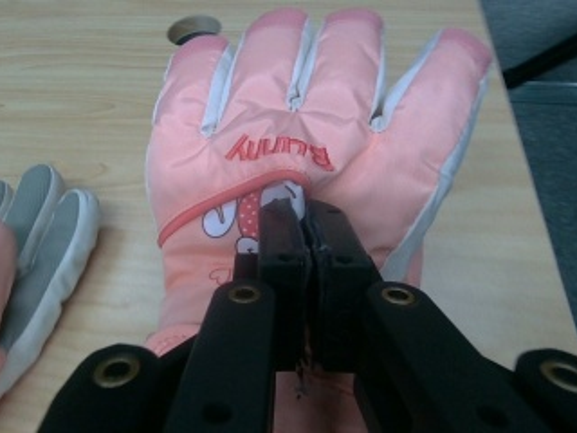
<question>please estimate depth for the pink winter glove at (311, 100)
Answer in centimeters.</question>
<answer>From the viewpoint of this photo, the pink winter glove at (311, 100) is 12.4cm away.</answer>
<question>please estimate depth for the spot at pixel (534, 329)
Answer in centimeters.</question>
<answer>From the viewpoint of this photo, the spot at pixel (534, 329) is 20.0cm away.</answer>
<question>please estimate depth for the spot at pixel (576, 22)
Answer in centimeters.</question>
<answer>From the viewpoint of this photo, the spot at pixel (576, 22) is 132.7cm away.</answer>
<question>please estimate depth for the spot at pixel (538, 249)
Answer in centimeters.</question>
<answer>From the viewpoint of this photo, the spot at pixel (538, 249) is 22.3cm away.</answer>
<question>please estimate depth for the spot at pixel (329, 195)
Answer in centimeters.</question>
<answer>From the viewpoint of this photo, the spot at pixel (329, 195) is 11.7cm away.</answer>
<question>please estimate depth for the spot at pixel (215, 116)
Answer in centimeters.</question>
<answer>From the viewpoint of this photo, the spot at pixel (215, 116) is 13.0cm away.</answer>
